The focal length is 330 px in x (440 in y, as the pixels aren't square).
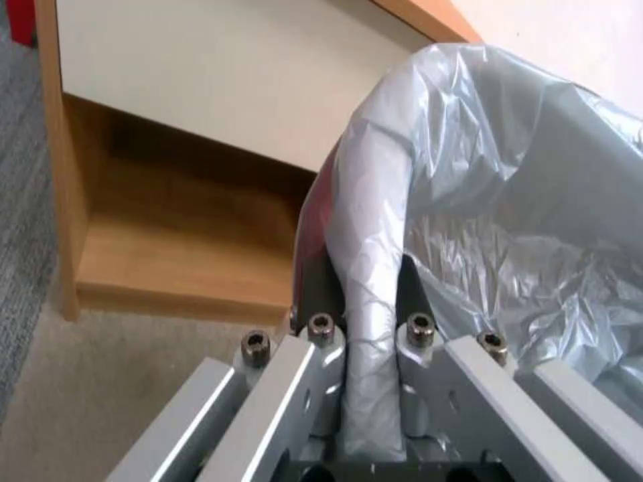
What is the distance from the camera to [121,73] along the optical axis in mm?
278

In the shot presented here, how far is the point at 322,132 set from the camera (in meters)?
0.351

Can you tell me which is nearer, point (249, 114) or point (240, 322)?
point (249, 114)

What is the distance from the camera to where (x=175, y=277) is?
47.2cm

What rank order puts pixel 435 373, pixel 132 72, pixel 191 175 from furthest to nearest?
pixel 191 175
pixel 132 72
pixel 435 373

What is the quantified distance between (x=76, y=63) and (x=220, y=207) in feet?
1.044

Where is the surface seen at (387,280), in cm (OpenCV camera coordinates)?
(2.0, 0.9, 10.0)

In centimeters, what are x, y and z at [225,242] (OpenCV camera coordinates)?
(-16.0, 0.1, 54.5)

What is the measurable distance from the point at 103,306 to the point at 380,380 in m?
0.498

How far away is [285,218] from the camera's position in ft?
2.093

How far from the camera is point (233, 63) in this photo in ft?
0.954

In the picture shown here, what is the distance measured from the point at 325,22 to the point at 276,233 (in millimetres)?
360

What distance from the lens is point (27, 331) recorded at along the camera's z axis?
42.1 centimetres

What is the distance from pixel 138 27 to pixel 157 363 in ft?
1.134

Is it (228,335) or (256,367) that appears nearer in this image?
(256,367)

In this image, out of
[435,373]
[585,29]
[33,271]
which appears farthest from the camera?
[585,29]

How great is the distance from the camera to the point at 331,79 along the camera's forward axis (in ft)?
1.039

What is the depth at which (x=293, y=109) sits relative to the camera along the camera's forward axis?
0.329 meters

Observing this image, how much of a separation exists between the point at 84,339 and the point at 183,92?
0.319m

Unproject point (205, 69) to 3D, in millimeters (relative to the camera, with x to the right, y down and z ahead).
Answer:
(-103, -114, 289)

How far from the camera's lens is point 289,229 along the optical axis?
62.7 centimetres

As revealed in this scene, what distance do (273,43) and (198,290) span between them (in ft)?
0.985

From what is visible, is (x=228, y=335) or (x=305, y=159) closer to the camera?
(x=305, y=159)
